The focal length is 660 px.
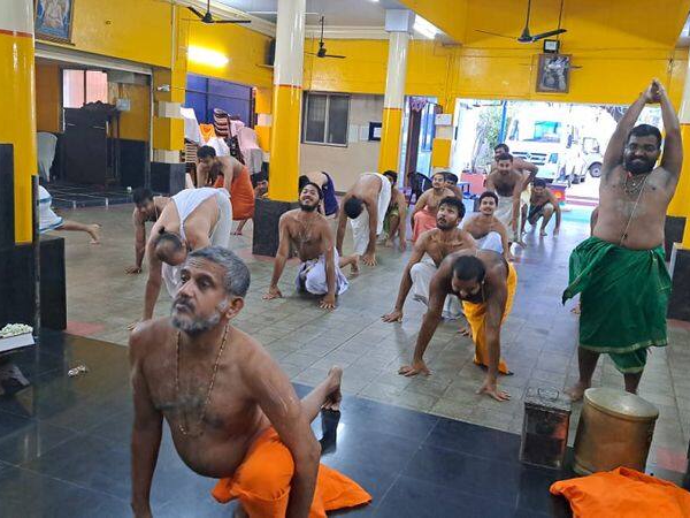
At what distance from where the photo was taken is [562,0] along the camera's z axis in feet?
45.0

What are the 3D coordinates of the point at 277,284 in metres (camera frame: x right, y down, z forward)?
(-0.71, 0.27, 6.96)

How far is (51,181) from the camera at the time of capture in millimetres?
13380

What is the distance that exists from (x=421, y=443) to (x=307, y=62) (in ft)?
46.0

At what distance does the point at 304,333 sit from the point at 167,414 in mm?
3123

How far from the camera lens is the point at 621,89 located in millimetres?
13721

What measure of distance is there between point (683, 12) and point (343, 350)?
8.92 m

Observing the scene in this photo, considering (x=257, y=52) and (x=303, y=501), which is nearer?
(x=303, y=501)

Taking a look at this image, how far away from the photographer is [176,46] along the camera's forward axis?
41.8 ft

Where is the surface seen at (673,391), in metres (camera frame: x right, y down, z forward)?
(2.33, 0.94, 4.68)

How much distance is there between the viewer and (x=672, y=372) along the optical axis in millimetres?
5090

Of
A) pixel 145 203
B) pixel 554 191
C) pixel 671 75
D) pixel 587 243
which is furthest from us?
pixel 554 191

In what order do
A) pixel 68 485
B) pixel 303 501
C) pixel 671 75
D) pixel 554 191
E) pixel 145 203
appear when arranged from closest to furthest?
pixel 303 501, pixel 68 485, pixel 145 203, pixel 671 75, pixel 554 191

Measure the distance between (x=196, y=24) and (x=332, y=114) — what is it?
4544 millimetres

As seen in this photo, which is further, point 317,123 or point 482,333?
point 317,123

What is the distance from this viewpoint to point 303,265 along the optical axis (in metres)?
6.85

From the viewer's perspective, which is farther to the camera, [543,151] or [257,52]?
[543,151]

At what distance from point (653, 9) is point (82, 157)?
11.9 m

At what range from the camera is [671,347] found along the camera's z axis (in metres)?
5.73

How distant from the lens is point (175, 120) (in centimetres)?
1285

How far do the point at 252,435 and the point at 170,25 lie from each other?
38.5 feet

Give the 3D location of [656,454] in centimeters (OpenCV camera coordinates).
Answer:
(174, 109, 369)

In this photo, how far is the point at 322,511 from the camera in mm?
2721
